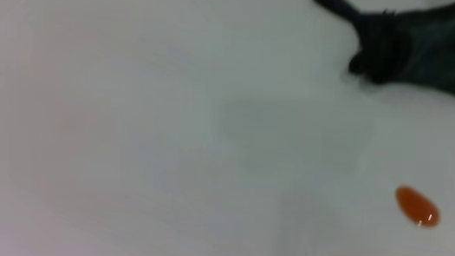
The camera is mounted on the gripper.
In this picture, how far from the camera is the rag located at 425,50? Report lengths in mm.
371 mm.

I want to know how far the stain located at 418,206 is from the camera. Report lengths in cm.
32.3 cm.

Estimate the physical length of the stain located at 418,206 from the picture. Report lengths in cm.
3.1 cm.

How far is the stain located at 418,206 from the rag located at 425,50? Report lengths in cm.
11.4 cm.

